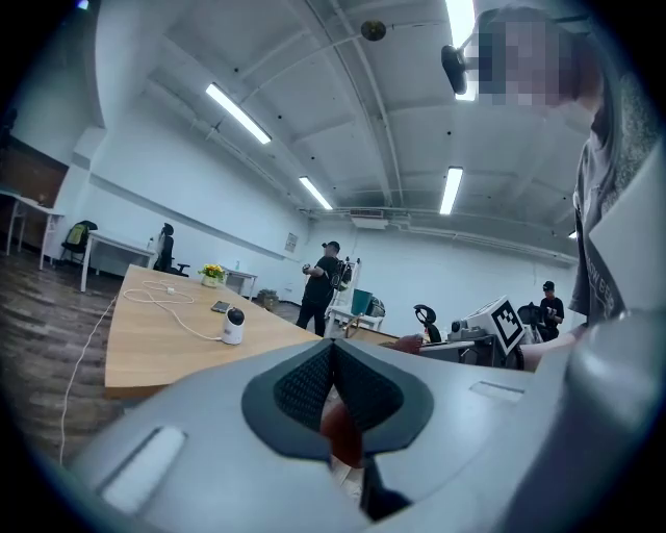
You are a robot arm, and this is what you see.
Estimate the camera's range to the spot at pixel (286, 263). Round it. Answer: Approx. 4.81 meters.
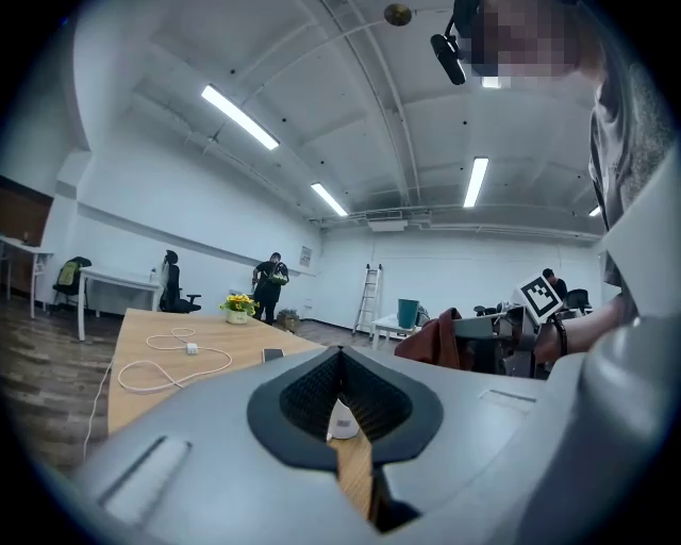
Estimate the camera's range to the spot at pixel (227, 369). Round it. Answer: Approx. 0.37 meters.
